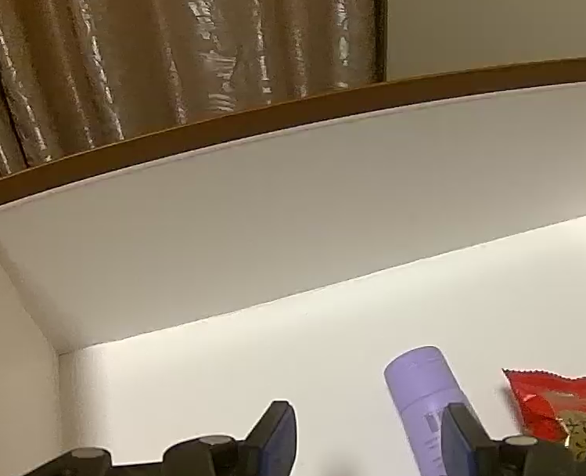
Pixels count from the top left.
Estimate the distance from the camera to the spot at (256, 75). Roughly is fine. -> 125 centimetres
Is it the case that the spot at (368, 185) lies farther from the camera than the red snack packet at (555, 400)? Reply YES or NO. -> YES
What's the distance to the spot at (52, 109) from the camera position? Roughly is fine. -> 114 centimetres
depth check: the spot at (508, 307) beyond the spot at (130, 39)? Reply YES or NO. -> NO
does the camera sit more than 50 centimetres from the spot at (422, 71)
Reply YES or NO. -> YES
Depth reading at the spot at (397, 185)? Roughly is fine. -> 28 centimetres
